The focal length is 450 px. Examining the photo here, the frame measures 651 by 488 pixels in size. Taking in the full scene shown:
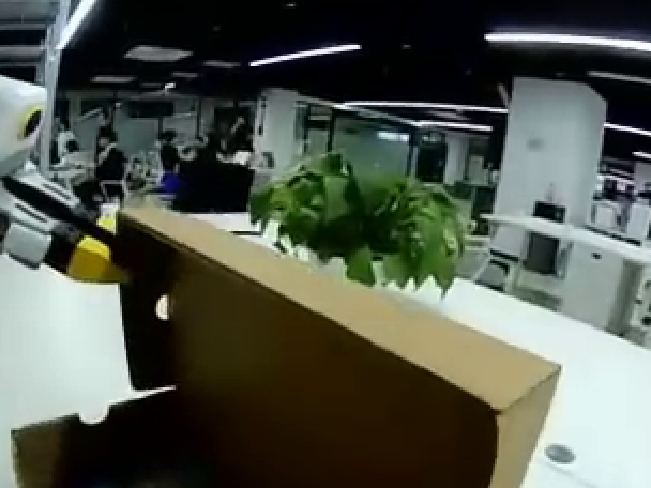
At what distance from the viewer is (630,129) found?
16.490ft

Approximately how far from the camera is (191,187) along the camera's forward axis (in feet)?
10.780

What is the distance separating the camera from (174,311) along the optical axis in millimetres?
315

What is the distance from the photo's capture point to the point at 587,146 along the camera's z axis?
197.04 inches

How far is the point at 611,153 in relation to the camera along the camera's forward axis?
547.0 centimetres

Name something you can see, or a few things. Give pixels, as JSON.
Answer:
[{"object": "brown cardboard shoe box", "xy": [365, 452]}]

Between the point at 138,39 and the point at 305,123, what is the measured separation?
2638 millimetres

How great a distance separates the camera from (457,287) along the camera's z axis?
1109 mm

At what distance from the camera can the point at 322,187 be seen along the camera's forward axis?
72.9 centimetres

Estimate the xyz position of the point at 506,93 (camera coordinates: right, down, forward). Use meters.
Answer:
(2.367, -2.112, 5.522)

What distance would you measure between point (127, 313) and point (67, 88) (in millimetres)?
6790

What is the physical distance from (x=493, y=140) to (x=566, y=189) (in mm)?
1193

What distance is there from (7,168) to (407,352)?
295mm

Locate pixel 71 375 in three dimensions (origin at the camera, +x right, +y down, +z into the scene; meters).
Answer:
(-0.343, 0.162, 0.517)

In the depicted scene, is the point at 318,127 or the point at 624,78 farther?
the point at 318,127

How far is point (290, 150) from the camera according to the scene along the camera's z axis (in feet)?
20.652

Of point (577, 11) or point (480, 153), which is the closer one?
point (577, 11)

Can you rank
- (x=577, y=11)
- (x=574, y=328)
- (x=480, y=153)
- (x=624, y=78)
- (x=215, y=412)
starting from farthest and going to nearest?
(x=480, y=153) > (x=624, y=78) > (x=577, y=11) > (x=574, y=328) > (x=215, y=412)
